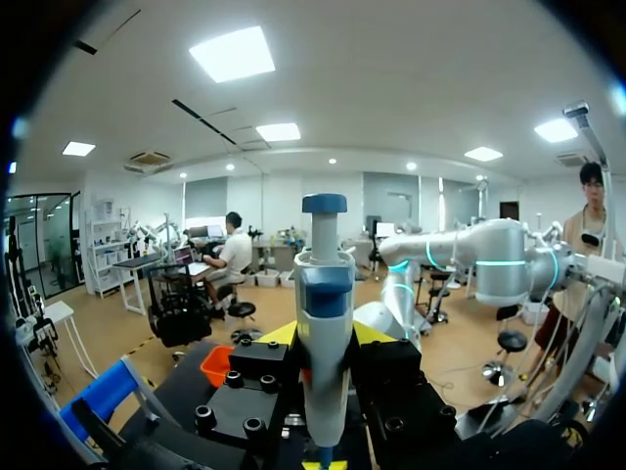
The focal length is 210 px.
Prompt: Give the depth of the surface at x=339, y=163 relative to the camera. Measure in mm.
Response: 4413 mm

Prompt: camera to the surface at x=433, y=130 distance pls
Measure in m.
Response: 2.425 m

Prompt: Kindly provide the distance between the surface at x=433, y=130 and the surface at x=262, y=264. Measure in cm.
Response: 391.0 cm

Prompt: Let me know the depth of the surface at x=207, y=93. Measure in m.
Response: 1.463 m

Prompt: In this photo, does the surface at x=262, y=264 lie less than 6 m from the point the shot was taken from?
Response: yep

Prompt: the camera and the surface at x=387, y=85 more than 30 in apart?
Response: yep

